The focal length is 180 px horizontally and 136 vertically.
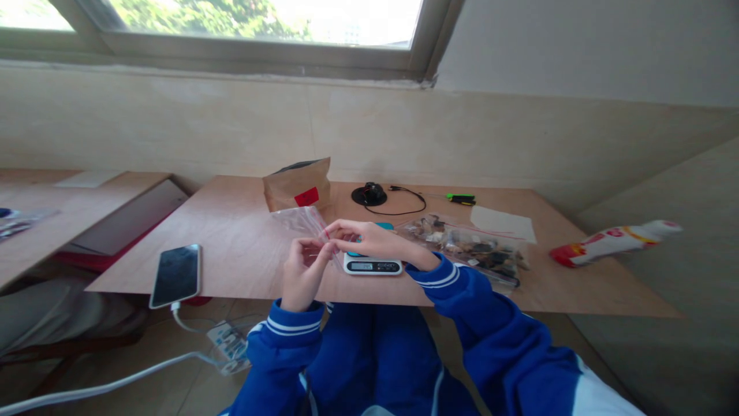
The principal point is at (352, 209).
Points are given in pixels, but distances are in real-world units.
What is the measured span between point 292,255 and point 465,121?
0.625m

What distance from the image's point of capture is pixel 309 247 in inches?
11.63

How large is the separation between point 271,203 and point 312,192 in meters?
0.107

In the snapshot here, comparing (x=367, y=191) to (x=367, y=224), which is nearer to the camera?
(x=367, y=224)

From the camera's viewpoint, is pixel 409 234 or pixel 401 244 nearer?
pixel 401 244

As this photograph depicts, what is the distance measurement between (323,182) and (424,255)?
34.9 cm

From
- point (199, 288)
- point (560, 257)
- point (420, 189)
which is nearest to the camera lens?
point (199, 288)

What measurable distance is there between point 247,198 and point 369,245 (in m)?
0.543

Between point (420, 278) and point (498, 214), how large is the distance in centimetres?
52.5

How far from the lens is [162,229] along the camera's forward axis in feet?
1.636

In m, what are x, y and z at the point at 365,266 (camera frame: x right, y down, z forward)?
(0.029, 0.176, 0.426)

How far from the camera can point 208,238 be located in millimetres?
483

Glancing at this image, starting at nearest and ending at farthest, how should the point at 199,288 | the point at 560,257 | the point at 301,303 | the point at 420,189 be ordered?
1. the point at 301,303
2. the point at 199,288
3. the point at 560,257
4. the point at 420,189

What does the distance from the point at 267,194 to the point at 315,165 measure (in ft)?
0.453

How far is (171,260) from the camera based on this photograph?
42.0cm

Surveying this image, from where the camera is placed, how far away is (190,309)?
82.9 cm

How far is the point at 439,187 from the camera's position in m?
0.699

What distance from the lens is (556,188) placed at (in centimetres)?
71.5

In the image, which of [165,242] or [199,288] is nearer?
[199,288]

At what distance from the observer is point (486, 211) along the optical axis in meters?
0.606

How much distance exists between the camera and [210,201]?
0.600 m

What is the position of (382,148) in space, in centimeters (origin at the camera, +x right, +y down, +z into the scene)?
(9.2, -25.4, 57.6)

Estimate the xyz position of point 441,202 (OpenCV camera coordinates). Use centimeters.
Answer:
(30.3, -3.1, 63.1)
